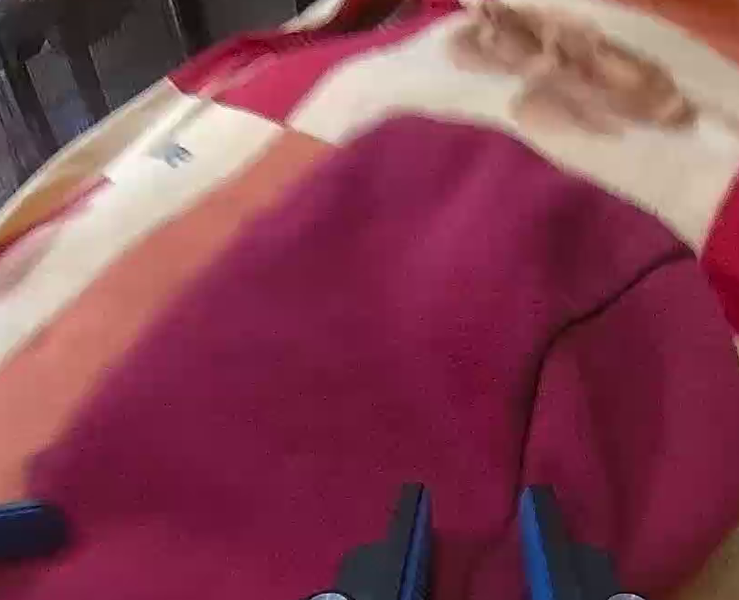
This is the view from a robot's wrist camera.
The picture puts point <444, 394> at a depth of 5.3 inches.
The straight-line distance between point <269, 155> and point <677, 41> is 11.3 inches.
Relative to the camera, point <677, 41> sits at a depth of 12.7 inches.
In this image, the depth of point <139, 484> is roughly 5.9 inches.
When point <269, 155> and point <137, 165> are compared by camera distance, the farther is point <137, 165>.
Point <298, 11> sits 67.0 inches from the camera.
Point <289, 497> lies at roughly 5.2 inches from the camera.
